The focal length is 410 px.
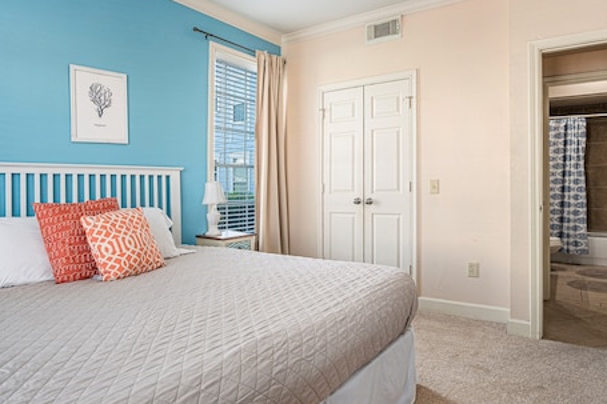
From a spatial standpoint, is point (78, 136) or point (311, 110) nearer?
point (78, 136)

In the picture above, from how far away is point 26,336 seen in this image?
1.26m

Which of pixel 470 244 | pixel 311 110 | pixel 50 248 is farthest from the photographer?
pixel 311 110

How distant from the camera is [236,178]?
401 cm

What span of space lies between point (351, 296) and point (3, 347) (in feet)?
3.89

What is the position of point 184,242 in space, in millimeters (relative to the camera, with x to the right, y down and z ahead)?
(-999, 333, 3456)

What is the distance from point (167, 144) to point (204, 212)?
2.26ft

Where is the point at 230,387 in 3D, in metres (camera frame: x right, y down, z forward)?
(-0.19, 0.47, 1.05)

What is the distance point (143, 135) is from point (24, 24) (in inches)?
39.2

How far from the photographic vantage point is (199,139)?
3.56 metres

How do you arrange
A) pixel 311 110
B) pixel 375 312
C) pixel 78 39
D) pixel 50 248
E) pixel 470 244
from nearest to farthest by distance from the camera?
pixel 375 312 < pixel 50 248 < pixel 78 39 < pixel 470 244 < pixel 311 110

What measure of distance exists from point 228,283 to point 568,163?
6232mm

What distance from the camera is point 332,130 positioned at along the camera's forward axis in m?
4.15

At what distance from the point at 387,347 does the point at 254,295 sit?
700 millimetres

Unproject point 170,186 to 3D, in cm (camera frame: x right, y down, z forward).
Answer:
(-107, -13, 328)

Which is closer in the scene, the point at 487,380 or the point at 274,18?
the point at 487,380

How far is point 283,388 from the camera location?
1.19m

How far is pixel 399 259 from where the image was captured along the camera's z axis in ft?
12.5

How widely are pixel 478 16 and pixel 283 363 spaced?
3305mm

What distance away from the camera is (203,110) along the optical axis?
11.8 ft

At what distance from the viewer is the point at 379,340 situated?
5.75 ft

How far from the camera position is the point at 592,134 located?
6233 mm

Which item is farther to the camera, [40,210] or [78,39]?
[78,39]
